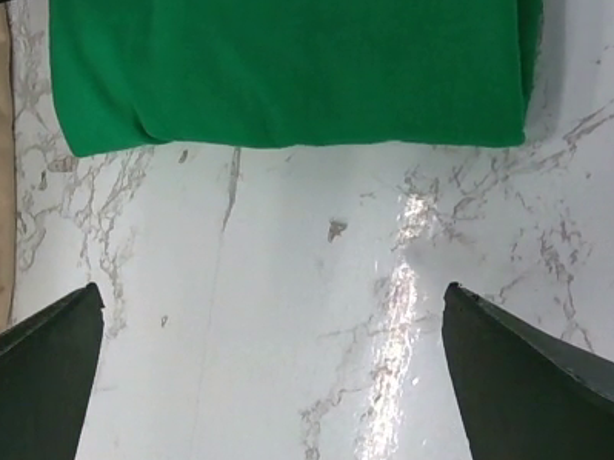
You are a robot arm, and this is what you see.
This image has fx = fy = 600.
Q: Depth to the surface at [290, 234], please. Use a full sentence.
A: The range from the camera to the surface at [290, 234] is 246 mm.
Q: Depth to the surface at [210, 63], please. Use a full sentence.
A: The range from the camera to the surface at [210, 63] is 219 mm.
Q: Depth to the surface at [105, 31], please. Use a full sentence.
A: The range from the camera to the surface at [105, 31] is 250 mm.
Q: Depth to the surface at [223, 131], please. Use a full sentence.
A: The range from the camera to the surface at [223, 131] is 225 mm.
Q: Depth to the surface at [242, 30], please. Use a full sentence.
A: The range from the camera to the surface at [242, 30] is 213 mm.
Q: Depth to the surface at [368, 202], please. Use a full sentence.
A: The range from the camera to the surface at [368, 202] is 228 mm.
